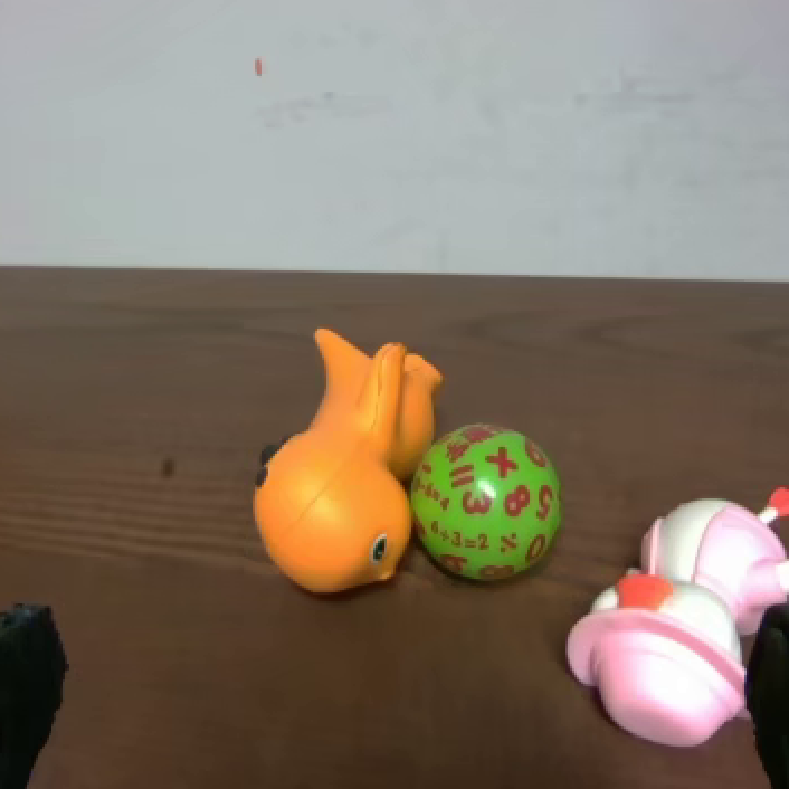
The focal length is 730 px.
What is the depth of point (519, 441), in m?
0.31
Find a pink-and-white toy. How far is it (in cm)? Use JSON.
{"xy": [651, 647], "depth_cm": 24.5}
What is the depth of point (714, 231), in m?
0.58
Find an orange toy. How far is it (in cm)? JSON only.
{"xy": [329, 501], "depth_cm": 29.5}
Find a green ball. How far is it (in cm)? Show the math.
Position in the image: (483, 483)
Edge pixels: (486, 425), (486, 580)
Span in pixels = 580 - 425 = 155 px
Actual span ≈ 6.5 cm
Distance = focal length * actual span / span in pixels = 730 * 6.5 / 155 = 30.6 cm
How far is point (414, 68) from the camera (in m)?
0.55
